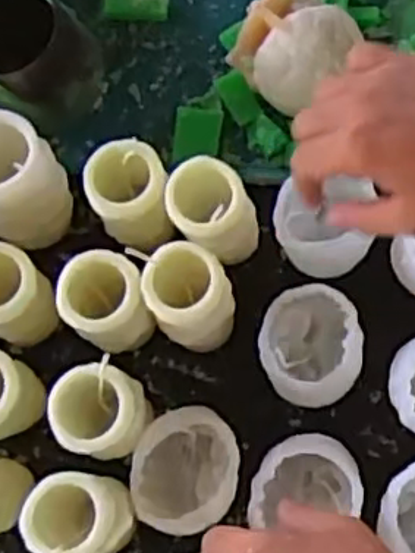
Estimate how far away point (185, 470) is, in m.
0.537
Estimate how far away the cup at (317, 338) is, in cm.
58.5
